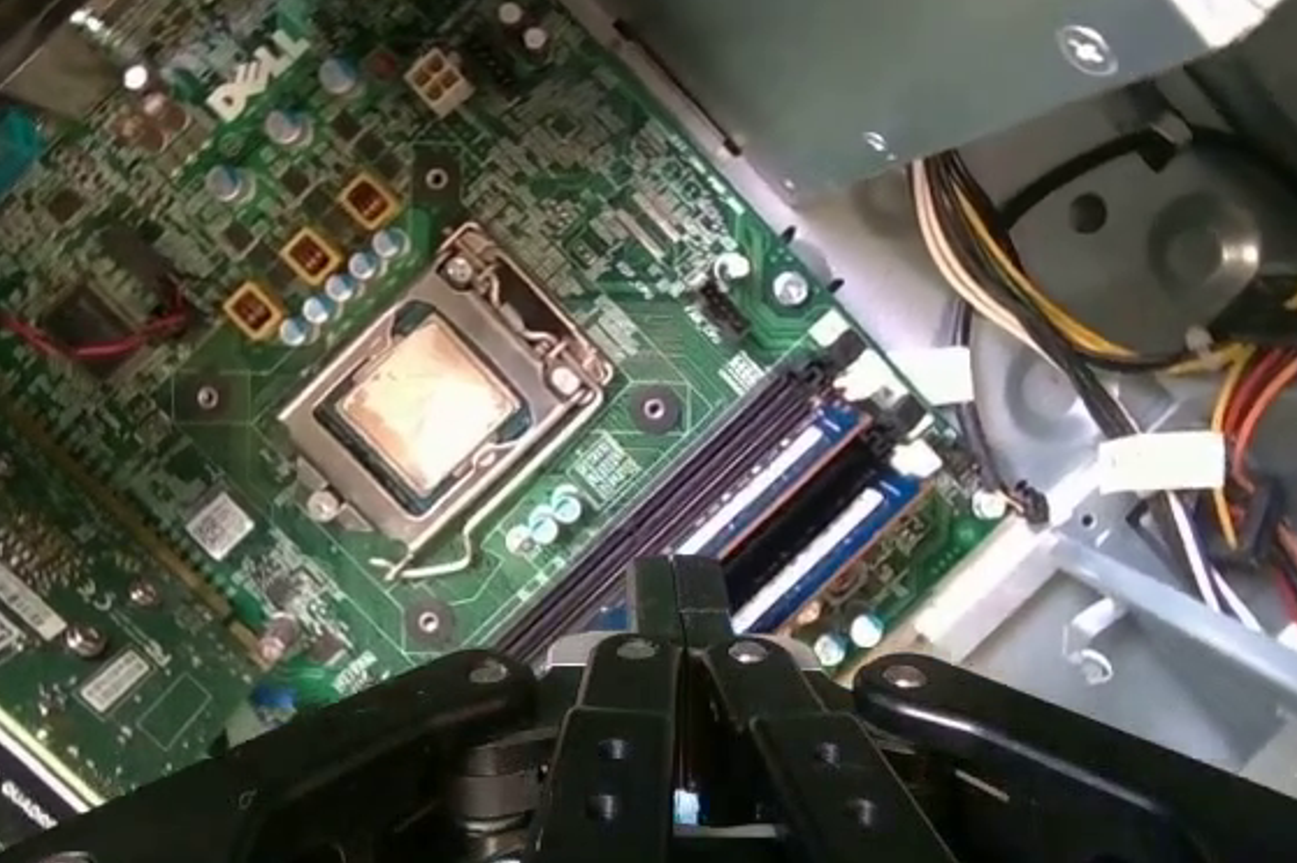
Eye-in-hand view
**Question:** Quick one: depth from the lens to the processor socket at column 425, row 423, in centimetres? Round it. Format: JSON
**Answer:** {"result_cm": 21}

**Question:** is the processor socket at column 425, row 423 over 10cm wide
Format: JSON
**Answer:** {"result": false}

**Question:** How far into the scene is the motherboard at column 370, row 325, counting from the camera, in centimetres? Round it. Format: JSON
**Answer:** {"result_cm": 21}

